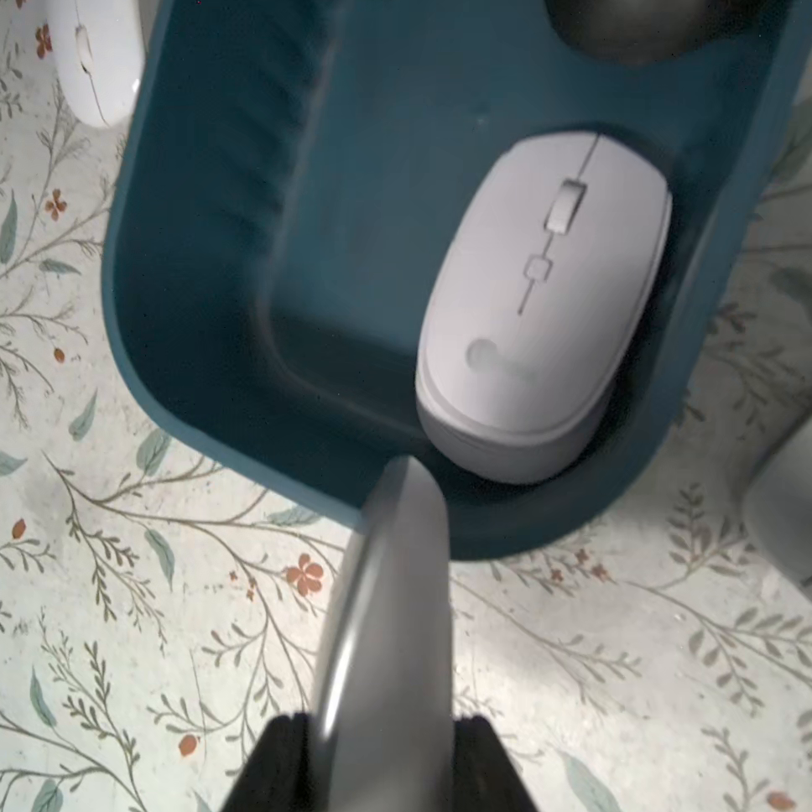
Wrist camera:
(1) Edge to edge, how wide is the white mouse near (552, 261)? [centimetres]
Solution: Maybe 5.6 cm.
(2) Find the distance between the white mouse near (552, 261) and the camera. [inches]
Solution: I'd estimate 6.0 in.
